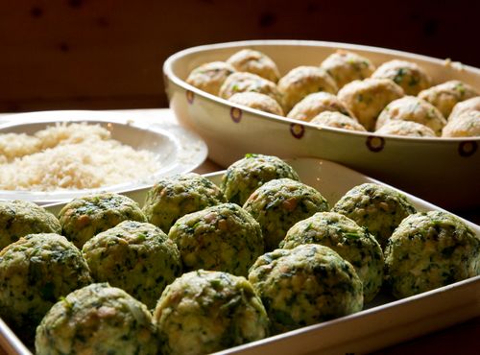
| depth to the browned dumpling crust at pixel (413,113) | 36 in |
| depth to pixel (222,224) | 28 in |
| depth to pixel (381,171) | 33 in |
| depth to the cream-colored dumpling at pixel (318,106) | 36 in |
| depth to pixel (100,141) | 37 in |
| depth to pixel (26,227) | 28 in |
